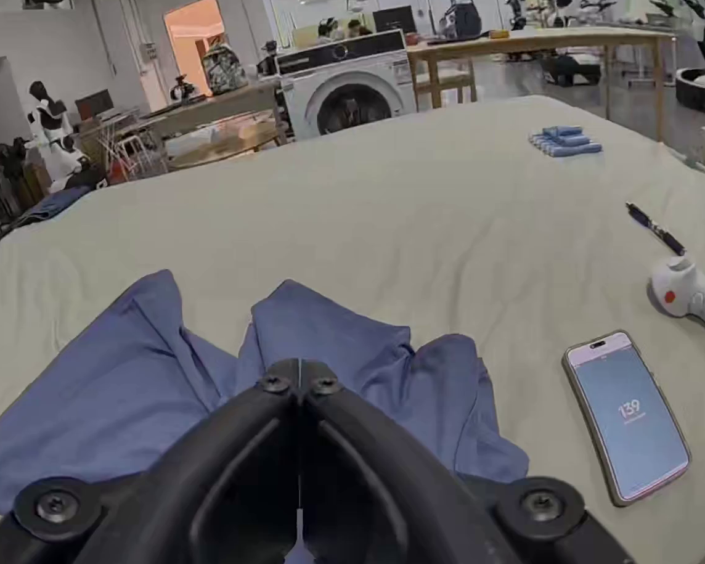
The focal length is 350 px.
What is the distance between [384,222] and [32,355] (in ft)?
2.007

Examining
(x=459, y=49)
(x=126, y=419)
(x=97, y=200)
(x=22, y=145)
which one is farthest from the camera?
(x=22, y=145)

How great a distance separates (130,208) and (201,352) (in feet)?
2.345

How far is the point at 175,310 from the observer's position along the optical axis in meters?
0.452

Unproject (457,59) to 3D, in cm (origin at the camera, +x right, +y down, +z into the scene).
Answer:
(53.1, -99.6, 136.6)

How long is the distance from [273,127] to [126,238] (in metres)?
1.478

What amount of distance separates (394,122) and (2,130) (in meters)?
5.905

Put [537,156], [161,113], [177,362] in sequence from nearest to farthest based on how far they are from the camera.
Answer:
[177,362] → [537,156] → [161,113]

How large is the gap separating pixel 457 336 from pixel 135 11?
732.7 centimetres

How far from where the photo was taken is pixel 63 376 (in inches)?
14.21

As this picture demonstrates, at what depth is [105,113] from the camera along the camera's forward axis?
4.248 meters

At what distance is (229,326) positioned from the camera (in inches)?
16.48

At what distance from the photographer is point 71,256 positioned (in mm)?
645

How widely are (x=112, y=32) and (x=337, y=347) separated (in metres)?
7.024

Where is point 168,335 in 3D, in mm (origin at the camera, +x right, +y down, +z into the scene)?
(-232, 77, 409)

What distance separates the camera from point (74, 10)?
340.3 centimetres

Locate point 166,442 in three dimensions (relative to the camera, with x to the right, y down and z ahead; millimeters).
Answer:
(-172, 166, 293)

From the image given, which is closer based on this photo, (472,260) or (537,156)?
(472,260)

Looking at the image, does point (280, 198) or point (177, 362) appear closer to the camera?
point (177, 362)

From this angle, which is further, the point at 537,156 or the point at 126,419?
the point at 537,156

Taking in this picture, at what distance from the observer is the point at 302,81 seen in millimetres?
1364

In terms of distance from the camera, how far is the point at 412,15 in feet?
20.798

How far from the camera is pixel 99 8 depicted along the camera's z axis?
3668 mm
